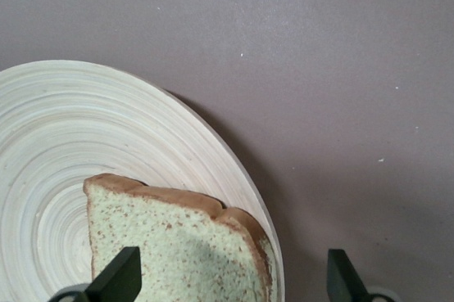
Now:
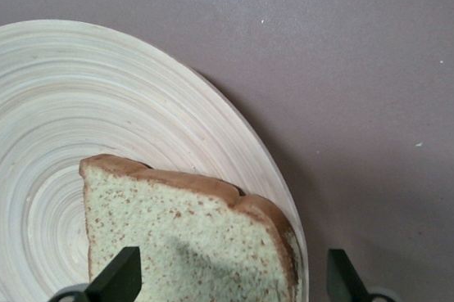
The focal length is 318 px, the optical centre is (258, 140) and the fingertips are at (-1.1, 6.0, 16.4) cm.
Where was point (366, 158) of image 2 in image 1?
[335, 172]
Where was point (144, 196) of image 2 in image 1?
[140, 210]
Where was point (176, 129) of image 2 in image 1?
[167, 151]
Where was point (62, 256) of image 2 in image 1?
[68, 266]
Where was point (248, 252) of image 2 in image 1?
[228, 258]
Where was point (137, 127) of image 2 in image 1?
[133, 149]
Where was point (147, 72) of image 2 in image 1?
[140, 103]
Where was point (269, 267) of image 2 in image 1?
[246, 270]
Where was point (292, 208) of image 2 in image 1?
[267, 218]
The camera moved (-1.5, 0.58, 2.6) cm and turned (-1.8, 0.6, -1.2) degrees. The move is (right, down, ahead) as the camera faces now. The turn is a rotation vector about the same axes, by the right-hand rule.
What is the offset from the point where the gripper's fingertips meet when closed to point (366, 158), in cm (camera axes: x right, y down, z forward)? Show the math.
Same point in image 1: (335, 172)
Lens distortion: small
With the camera's turn undone = (335, 172) rotated by (1.8, -0.6, 1.2) degrees = (331, 163)
Parallax in x = 331 − 366 = -35 px
Pixels from centre = 331 − 258 = 73 px
Depth = (focal length × move right − pixels from centre × move ahead) / parallax = (318 × (-1.5) − 73 × 2.6) / (-35) = (-477 − 189.8) / (-35) = -666.8 / (-35) = 19.1 cm
Right of the camera = (x − centre x) × depth / focal length = (366 − 258) × 19.1 / 318 = 6.5 cm
Down from the camera = (y − centre y) × depth / focal length = (158 − 140) × 19.1 / 318 = 1.1 cm
Offset = (right, down, depth) − fingertips = (6.5, 1.1, 19.1) − (-1.1, 6.0, 16.4) = (7.6, -4.9, 2.7) cm
Would the fingertips close on that exact spot? no
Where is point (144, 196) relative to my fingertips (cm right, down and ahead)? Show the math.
Same point in image 1: (140, 210)
Lens distortion: small
With the camera's turn undone = (140, 210) rotated by (1.8, -0.6, 1.2) degrees = (136, 197)
Parallax in x = 136 − 144 = -8 px, too small to triangulate
Estimated depth ≈ 17.8 cm
Right of the camera = (x − centre x) × depth / focal length = (144 − 258) × 17.8 / 318 = -6.4 cm
Down from the camera = (y − centre y) × depth / focal length = (196 − 140) × 17.8 / 318 = 3.1 cm
Offset = (right, down, depth) − fingertips = (-6.4, 3.1, 17.8) − (-1.1, 6.0, 16.4) = (-5.3, -2.9, 1.4) cm
Would the fingertips close on that exact spot? no
